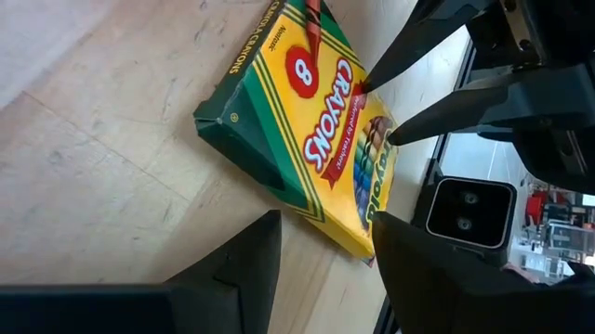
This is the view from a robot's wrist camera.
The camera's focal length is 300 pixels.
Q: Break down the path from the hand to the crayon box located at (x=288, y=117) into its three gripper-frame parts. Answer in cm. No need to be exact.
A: left 1; up 4; back 0
